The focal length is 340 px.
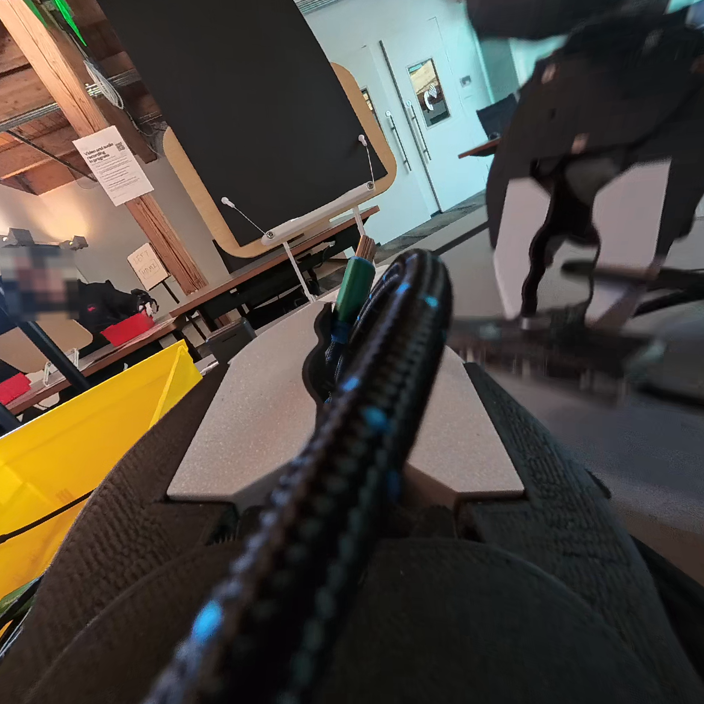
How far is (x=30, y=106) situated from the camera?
3.455 metres

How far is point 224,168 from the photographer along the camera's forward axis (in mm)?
522

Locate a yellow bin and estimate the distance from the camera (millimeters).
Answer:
(50,476), 363 millimeters

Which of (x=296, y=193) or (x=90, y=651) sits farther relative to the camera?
(x=296, y=193)

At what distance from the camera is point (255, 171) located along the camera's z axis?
53.2cm

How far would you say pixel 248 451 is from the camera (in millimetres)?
72

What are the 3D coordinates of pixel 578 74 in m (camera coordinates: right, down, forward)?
(0.106, -0.131, 0.154)

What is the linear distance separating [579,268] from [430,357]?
0.876 feet

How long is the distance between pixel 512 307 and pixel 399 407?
0.516 ft

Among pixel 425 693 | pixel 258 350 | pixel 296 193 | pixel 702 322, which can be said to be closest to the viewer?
pixel 425 693

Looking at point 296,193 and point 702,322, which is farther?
point 296,193

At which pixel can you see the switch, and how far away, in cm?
[539, 347], 13.9 cm

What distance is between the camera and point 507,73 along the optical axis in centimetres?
460.8

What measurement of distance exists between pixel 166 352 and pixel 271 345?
330 mm

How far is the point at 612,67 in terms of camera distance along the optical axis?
14.5 centimetres

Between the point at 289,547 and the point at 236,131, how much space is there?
63.3 cm

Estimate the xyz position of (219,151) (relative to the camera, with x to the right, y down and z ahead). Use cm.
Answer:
(-20.9, -31.8, 52.0)

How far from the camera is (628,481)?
160 millimetres

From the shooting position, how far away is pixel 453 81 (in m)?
4.741
